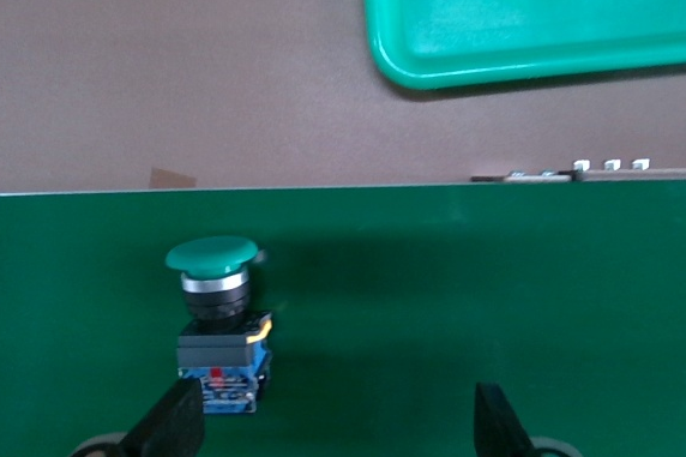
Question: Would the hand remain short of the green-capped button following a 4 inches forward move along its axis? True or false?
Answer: False

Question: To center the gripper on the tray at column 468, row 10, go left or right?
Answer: right

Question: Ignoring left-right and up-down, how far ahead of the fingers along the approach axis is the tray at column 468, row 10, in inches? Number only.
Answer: 5.1

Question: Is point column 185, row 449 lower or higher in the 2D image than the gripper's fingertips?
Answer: Lower

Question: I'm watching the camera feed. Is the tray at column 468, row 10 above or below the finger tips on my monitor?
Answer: Above

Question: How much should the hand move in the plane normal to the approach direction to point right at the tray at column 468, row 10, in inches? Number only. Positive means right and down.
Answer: [2.7, -6.8]

